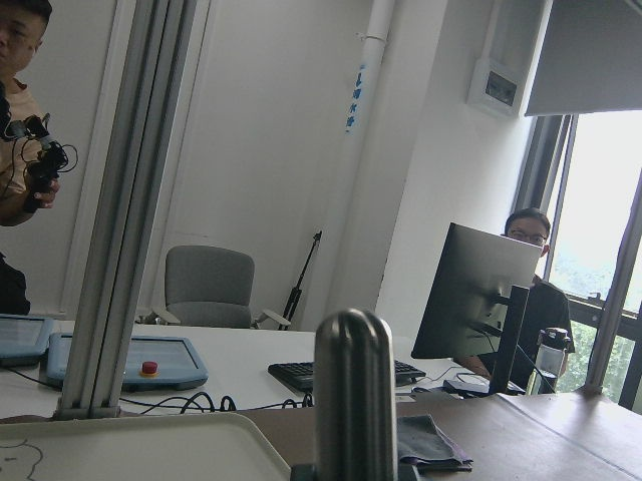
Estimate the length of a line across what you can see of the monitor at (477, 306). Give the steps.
Actual size ≈ 31.8 cm
Endpoints: (463, 356), (499, 236)
Size in the image = √((499 − 463)² + (356 − 236)²) = 125 px
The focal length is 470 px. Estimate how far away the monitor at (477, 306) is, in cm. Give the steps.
Distance = focal length × actual size / size in the image = 470 × 31.8 / 125 = 119.6 cm
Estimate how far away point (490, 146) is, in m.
2.714
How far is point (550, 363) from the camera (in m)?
1.276
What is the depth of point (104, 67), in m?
2.221
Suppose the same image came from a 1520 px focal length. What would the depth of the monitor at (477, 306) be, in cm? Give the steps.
Distance = focal length × actual size / size in the image = 1520 × 31.8 / 125 = 386.7 cm
